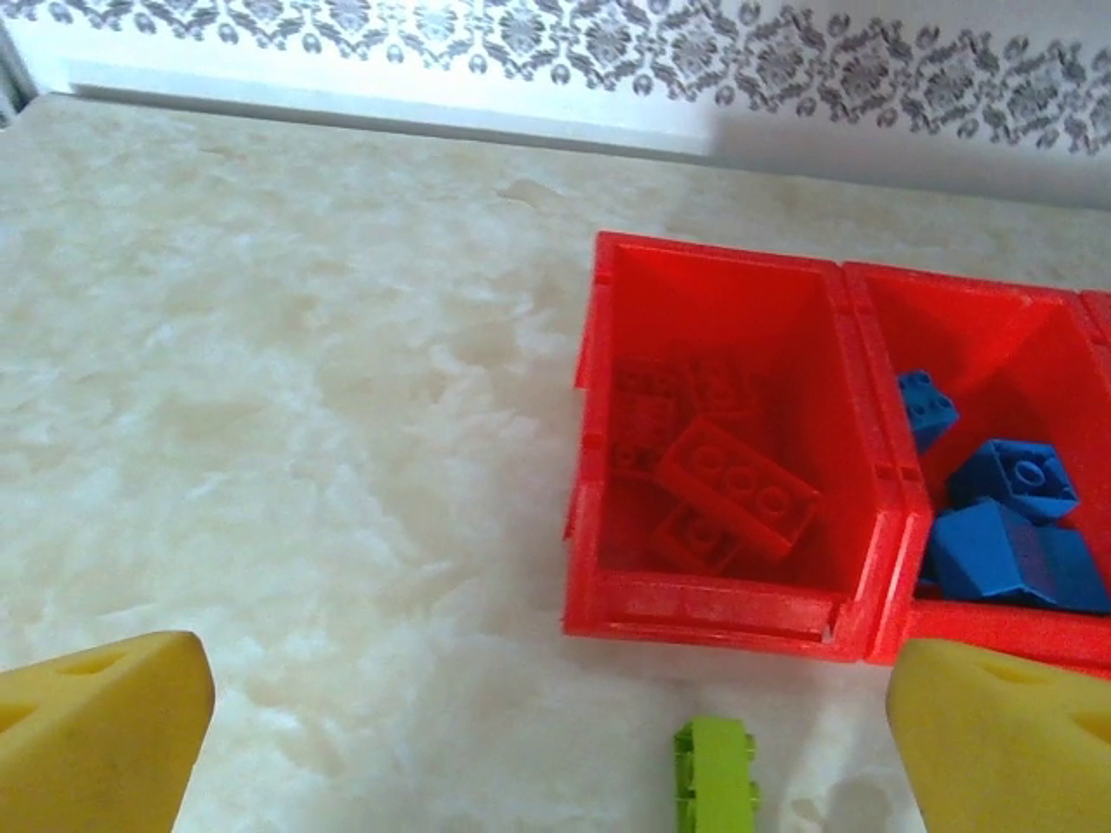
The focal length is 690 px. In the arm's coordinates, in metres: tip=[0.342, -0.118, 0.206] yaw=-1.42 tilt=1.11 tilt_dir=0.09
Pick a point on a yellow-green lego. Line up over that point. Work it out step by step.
Yellow-green lego: at (716, 750)
Going straight down, the gripper lands: below the picture
Offset right in the picture ~ 0.080 m
Offset up in the picture ~ 0.024 m
Picture right, in the arm's axes = (cos(yaw), sin(yaw)) = (cos(-1.42), sin(-1.42)) = (0.150, -0.989)
Picture up, in the arm's axes = (-sin(yaw), cos(yaw)) = (0.989, 0.150)
Move = offset right * picture right + offset up * picture up = 0.080 * (0.150, -0.989) + 0.024 * (0.989, 0.150) = (0.036, -0.076) m
New position = tip + move = (0.342, -0.118) + (0.036, -0.076) = (0.378, -0.194) m
Distance to move = sqrt(0.036**2 + (-0.076)**2) = 0.084 m
Lined up already (within 0.02 m)? 0.084 >= 0.02, so no
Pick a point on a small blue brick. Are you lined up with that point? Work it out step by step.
Small blue brick: at (1025, 476)
Going straight down, the gripper lands: below the picture
Offset right in the picture ~ 0.242 m
Offset up in the picture ~ 0.143 m
Picture right, in the arm's axes = (cos(yaw), sin(yaw)) = (cos(-1.42), sin(-1.42)) = (0.150, -0.989)
Picture up, in the arm's axes = (-sin(yaw), cos(yaw)) = (0.989, 0.150)
Move = offset right * picture right + offset up * picture up = 0.242 * (0.150, -0.989) + 0.143 * (0.989, 0.150) = (0.178, -0.218) m
New position = tip + move = (0.342, -0.118) + (0.178, -0.218) = (0.520, -0.336) m
Distance to move = sqrt(0.178**2 + (-0.218)**2) = 0.281 m
Lined up (within 0.02 m)? 0.281 >= 0.02, so no
